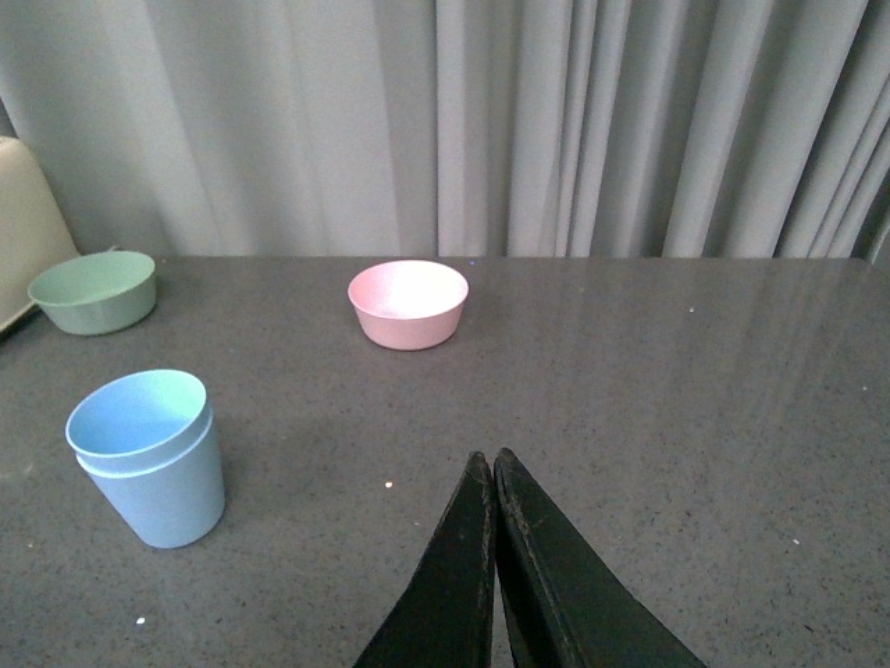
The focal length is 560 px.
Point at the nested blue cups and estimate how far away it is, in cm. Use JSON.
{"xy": [148, 451], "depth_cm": 30.1}
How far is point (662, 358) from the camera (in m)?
0.535
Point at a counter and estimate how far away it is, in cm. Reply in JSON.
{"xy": [668, 390], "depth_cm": 49.3}
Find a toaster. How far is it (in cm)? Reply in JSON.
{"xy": [24, 230], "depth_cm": 60.3}
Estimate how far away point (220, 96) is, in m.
0.626
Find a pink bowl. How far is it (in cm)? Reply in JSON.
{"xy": [406, 301], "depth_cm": 61.2}
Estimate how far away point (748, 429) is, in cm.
45.2
